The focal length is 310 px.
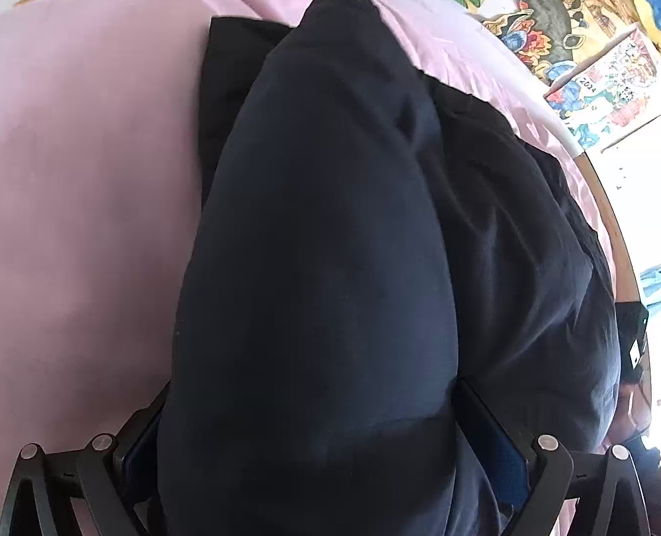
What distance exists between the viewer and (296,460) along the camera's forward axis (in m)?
0.06

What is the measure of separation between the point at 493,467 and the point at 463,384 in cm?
3.3

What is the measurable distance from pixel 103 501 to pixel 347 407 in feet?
0.20

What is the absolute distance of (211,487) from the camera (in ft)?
0.17

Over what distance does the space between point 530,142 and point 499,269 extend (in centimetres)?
50.5

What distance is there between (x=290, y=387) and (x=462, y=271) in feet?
0.27

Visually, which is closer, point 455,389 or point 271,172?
point 271,172

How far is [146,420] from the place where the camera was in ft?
0.22

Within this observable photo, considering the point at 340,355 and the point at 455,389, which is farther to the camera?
the point at 455,389

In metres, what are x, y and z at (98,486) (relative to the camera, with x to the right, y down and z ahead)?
(-0.052, 0.047, 0.039)

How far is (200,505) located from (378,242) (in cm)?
7.9

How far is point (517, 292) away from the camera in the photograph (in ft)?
0.37

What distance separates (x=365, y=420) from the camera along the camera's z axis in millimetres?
68

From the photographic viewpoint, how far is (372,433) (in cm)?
7.0

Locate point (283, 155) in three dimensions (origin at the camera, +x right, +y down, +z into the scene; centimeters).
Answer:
(-1.2, -3.0, 7.5)

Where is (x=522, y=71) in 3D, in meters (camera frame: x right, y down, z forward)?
(0.414, -0.436, 0.461)

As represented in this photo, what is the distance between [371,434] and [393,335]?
2.7 cm

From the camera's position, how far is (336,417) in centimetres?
6.4

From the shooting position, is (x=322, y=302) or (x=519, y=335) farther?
(x=519, y=335)

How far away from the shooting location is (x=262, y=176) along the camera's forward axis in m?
0.07

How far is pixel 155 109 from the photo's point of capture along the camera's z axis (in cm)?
9.3
